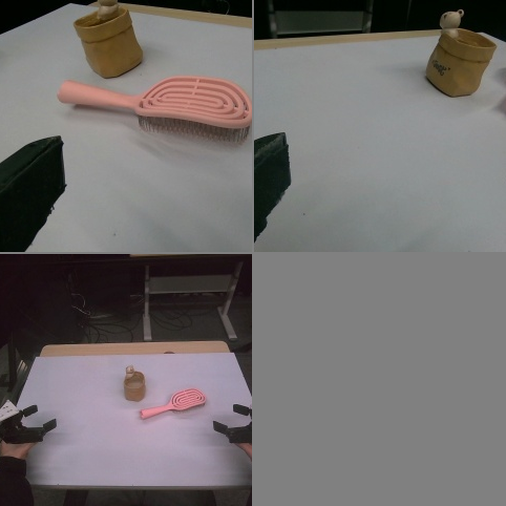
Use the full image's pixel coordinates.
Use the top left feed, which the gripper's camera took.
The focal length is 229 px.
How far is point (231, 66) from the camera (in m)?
0.305
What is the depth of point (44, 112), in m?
0.306
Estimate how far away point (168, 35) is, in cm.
40.4
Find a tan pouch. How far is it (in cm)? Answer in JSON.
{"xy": [108, 44], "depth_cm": 30.3}
